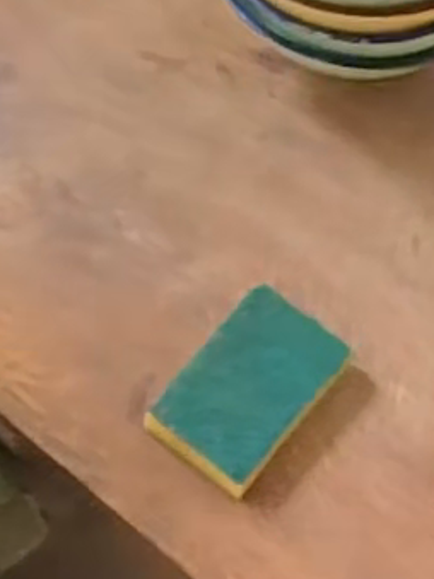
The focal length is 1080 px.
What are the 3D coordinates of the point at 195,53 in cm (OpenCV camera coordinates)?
(-1.4, -14.7, 69.6)

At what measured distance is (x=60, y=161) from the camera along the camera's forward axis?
2.191ft

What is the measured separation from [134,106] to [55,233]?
9.6 cm

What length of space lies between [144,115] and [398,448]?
25.9 cm

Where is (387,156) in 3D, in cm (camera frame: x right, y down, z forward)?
(10.3, -8.0, 66.6)

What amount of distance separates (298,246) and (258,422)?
0.122m

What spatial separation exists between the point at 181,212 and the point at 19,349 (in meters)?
0.127

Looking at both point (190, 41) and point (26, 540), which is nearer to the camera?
point (190, 41)

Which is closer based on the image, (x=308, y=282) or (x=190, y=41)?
(x=308, y=282)

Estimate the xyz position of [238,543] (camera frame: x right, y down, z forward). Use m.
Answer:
(0.011, 0.134, 0.558)

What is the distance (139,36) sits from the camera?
703 mm

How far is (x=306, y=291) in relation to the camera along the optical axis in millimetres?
626

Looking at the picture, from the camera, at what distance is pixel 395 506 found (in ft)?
1.858

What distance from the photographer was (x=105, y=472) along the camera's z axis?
1.893 feet

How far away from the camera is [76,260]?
0.641 metres

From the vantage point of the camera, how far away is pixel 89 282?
2.081 feet

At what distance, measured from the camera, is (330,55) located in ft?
1.988

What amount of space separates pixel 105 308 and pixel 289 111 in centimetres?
17.1

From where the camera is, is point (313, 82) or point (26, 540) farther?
point (26, 540)

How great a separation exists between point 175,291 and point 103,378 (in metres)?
0.067

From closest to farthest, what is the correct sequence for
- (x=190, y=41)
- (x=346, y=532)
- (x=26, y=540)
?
(x=346, y=532) < (x=190, y=41) < (x=26, y=540)

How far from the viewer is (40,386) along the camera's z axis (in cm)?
59.9

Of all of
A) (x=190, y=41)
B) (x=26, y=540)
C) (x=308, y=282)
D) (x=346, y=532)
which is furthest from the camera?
(x=26, y=540)
